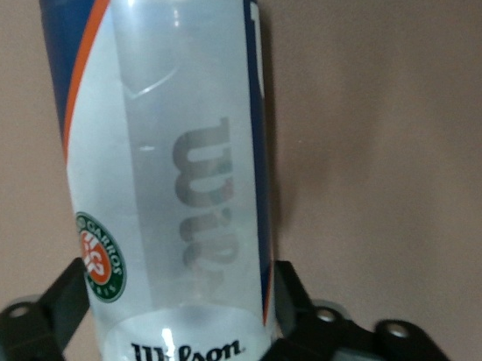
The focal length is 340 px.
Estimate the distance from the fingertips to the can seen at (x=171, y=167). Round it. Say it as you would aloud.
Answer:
Nine centimetres.
